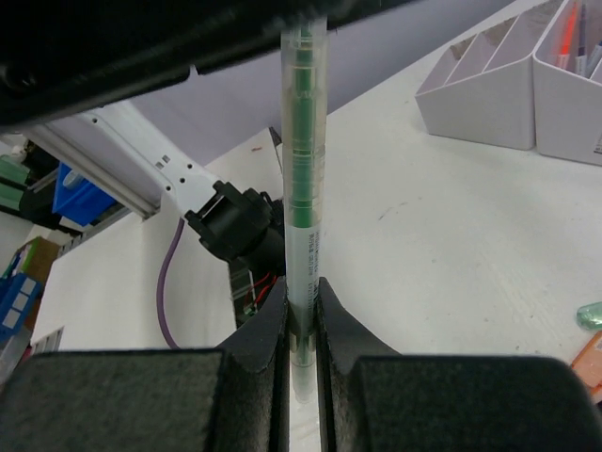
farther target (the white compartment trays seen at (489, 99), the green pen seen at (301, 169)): the white compartment trays
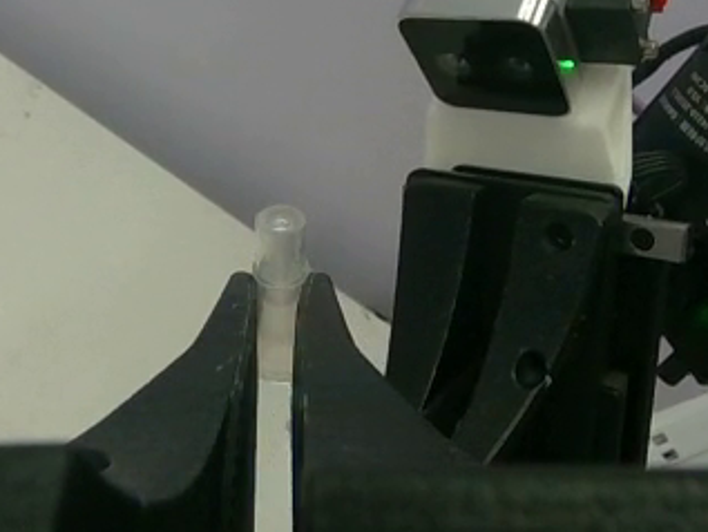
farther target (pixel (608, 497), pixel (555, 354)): pixel (555, 354)
